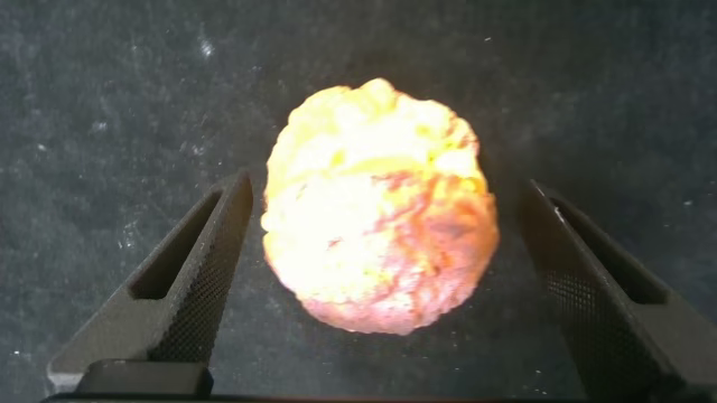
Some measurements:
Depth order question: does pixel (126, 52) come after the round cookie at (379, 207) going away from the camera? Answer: yes
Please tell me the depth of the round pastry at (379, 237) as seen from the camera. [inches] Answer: approx. 3.4 inches
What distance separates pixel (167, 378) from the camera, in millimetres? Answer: approx. 62 millimetres
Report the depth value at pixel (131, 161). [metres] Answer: approx. 0.137 metres
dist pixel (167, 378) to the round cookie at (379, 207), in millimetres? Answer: approx. 53 millimetres
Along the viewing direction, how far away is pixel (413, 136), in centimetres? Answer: approx. 9.6 centimetres
